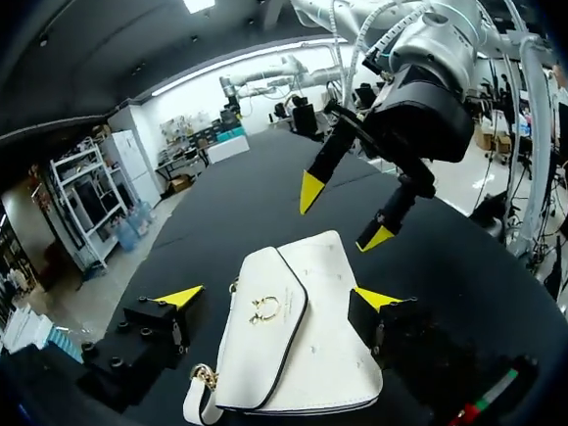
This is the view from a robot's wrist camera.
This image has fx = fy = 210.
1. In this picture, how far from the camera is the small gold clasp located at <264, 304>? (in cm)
Roughly 18.6 centimeters.
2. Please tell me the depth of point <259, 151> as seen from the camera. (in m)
1.291 meters.
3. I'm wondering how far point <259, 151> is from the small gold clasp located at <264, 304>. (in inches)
Somewhere around 47.8 inches.
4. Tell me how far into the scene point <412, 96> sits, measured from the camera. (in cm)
The depth is 10.9 centimeters.
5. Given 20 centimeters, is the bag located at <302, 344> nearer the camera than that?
yep
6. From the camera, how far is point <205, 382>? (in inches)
Roughly 5.0 inches.
